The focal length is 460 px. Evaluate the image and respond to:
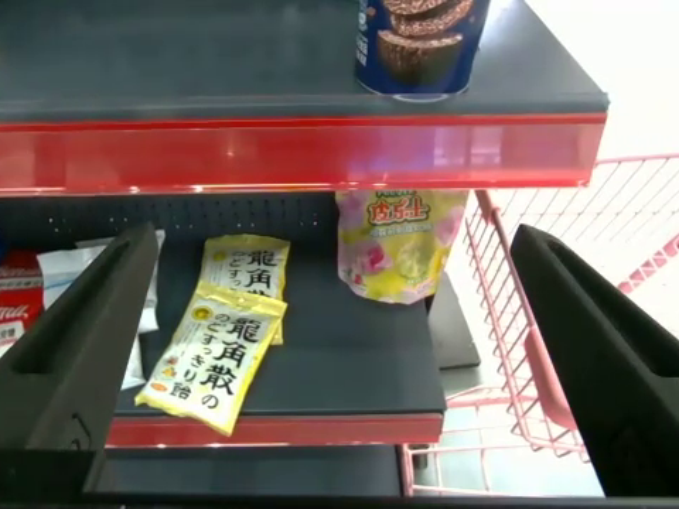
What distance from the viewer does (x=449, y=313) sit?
130.1 centimetres

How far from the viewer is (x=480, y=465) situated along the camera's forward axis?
1060mm

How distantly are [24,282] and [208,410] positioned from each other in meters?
0.363

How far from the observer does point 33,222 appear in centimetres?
70.6

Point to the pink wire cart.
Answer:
(545,379)

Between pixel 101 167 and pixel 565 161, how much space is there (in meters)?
0.258

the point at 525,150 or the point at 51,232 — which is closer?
the point at 525,150

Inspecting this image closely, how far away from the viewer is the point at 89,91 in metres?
0.245

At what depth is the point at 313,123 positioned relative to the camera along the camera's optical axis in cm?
24.4

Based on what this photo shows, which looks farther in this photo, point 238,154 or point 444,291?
point 444,291

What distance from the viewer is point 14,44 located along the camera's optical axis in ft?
0.949

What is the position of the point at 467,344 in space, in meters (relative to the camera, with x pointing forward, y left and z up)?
(1.249, -0.327, -0.235)

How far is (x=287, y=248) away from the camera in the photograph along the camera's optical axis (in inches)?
28.95

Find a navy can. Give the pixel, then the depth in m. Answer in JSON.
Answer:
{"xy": [420, 41], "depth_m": 0.228}

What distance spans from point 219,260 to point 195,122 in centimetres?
48.9

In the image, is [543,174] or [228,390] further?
[228,390]

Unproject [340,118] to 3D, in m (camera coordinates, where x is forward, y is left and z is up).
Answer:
(0.246, 0.001, 0.072)

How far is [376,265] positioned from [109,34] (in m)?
0.450

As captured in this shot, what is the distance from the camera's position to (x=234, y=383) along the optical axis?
0.569 meters
